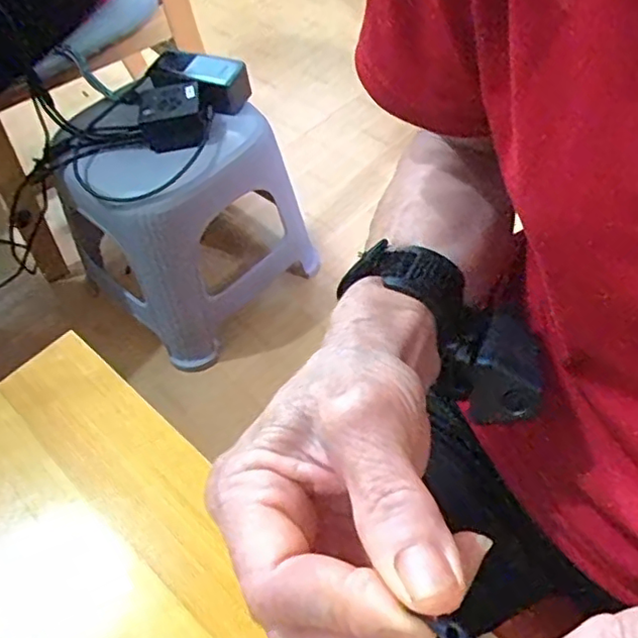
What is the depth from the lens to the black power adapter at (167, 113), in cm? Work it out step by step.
Edge pixels: (171, 84), (171, 151)
True size across the view ≈ 8.8 cm
Size in the image = 151 − 84 = 67 px
Focal length ≈ 610 px
Distance from the camera = focal length × true size ÷ size in the image = 610 × 8.8 ÷ 67 = 80.1 cm
